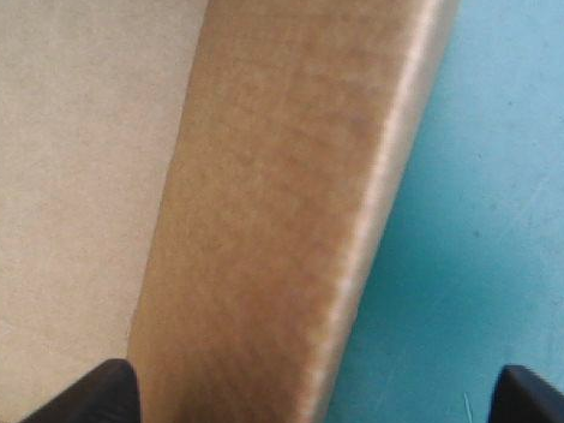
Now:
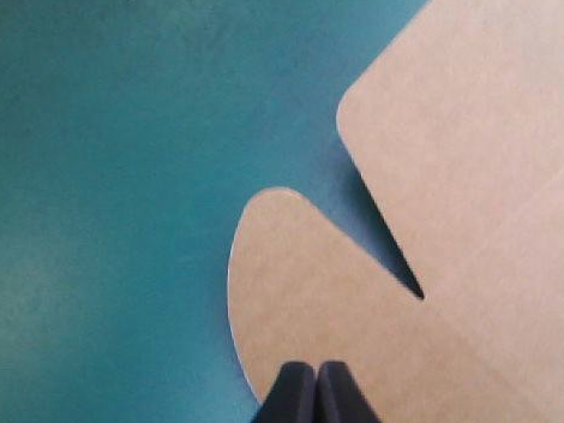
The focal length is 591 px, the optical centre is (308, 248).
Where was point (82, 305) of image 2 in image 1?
out of view
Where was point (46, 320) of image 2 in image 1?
out of view
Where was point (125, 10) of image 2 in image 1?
out of view
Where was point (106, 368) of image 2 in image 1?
out of view
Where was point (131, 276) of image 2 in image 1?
out of view
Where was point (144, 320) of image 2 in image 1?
out of view
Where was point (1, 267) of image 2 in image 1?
out of view
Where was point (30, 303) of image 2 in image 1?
out of view
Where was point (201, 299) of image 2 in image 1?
out of view
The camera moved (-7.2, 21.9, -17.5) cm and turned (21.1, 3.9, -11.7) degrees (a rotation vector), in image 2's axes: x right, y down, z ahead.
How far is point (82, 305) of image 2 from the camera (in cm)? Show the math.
In image 1: out of view, so can't triangulate
Estimated depth ≈ 32.3 cm
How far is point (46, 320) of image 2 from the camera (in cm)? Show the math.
In image 1: out of view, so can't triangulate
Estimated depth ≈ 32.2 cm
